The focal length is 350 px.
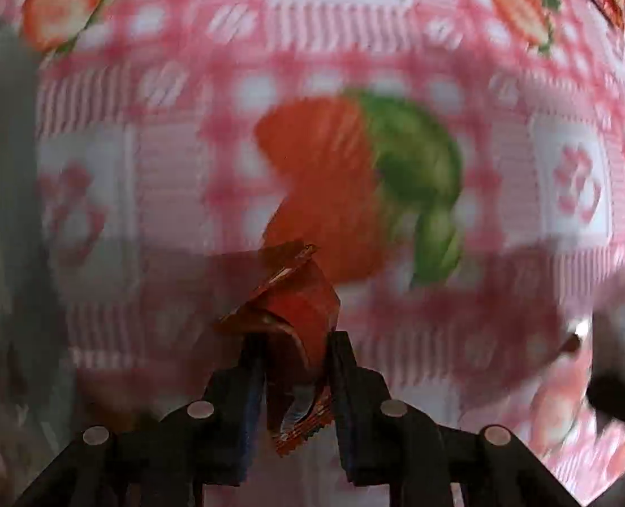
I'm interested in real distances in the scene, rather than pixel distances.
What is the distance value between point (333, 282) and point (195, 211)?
54mm

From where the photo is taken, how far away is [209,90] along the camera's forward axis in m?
0.11

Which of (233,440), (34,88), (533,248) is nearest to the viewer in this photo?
(233,440)

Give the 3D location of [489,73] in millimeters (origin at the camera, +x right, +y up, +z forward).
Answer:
(82, 82, 129)

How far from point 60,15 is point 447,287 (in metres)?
0.21

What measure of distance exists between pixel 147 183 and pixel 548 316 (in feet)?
0.61

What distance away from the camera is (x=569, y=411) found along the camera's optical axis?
0.15m

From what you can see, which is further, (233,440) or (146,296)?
(146,296)

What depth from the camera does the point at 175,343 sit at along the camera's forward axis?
11.6 centimetres

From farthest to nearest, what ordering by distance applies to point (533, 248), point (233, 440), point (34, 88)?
point (533, 248), point (34, 88), point (233, 440)

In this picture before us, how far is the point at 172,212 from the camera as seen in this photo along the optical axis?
0.373ft

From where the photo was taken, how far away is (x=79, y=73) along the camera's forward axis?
0.10m

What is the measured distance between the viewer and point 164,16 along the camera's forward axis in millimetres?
107

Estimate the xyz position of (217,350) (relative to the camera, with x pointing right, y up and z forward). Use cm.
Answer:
(-3.4, -3.5, 11.9)

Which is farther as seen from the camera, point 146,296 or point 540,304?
point 540,304

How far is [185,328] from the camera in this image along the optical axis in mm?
117

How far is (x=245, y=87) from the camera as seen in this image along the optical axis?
0.12 meters

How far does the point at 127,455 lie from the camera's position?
0.06 m

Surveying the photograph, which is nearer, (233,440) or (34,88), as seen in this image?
(233,440)

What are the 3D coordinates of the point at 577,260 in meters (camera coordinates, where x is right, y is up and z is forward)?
(0.138, -0.003, 0.142)

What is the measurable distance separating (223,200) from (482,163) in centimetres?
10.5

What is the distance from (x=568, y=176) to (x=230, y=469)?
186 millimetres
